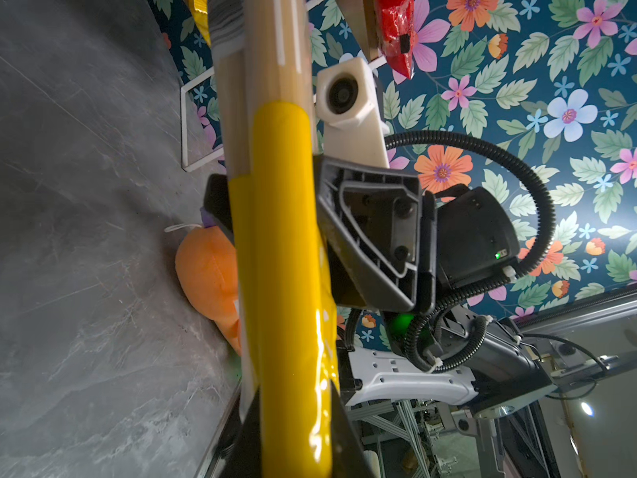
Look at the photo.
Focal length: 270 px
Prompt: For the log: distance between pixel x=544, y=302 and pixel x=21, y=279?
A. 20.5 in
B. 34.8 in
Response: B

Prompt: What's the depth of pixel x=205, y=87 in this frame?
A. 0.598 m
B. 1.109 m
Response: A

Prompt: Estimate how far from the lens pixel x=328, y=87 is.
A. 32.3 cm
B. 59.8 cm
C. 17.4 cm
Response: C

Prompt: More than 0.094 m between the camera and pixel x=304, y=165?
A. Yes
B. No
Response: B

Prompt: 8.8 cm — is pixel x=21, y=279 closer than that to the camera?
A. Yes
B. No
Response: B

